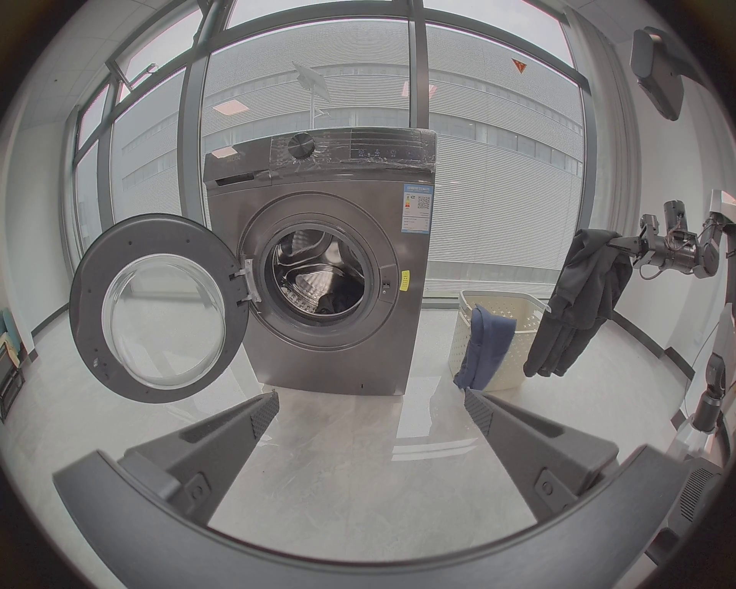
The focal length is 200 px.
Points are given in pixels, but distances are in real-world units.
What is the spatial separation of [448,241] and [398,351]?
36.23 inches

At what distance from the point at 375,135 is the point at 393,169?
8.3 cm

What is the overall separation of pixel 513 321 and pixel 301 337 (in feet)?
2.147

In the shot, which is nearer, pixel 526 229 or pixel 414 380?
pixel 414 380

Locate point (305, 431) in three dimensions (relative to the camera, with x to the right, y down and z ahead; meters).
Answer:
(-0.207, 0.457, 0.565)

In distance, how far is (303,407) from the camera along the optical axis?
65.1cm

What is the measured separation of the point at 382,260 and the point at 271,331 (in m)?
0.408

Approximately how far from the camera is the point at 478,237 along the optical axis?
47.32 inches

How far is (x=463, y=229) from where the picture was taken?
3.882 feet

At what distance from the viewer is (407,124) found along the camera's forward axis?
0.916 meters

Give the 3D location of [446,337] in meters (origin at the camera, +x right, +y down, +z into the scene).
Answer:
(0.436, 0.241, 1.051)

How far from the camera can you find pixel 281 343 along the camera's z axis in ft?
1.980

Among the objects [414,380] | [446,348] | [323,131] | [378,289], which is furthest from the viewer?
[446,348]

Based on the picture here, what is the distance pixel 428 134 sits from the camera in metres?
0.347

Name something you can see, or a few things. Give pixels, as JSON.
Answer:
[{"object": "door", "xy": [91, 306]}]

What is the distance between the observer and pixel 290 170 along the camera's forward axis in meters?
0.383

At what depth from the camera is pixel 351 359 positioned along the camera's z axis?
616mm

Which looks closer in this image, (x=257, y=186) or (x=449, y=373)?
(x=257, y=186)
